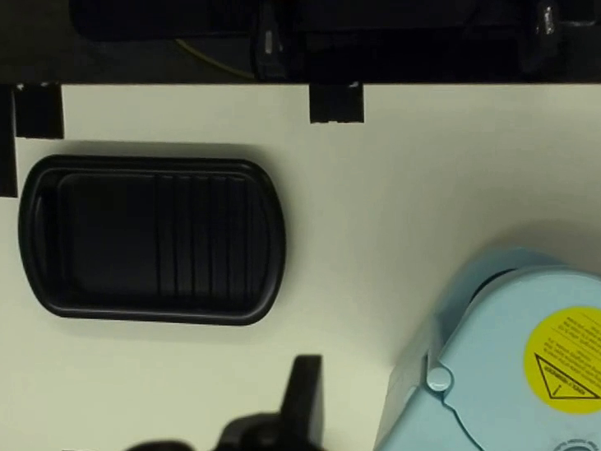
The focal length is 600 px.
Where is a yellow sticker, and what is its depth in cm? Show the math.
Pixel: (580, 351)
Endpoints: (580, 307), (580, 413)
Apparent size = 413 − 307 = 106 px
Real size ≈ 6.5 cm
Depth = focal length × real size / apparent size = 600 × 6.5 / 106 = 36.8 cm
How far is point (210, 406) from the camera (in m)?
0.621
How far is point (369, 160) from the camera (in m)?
0.560
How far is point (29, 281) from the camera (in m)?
0.598
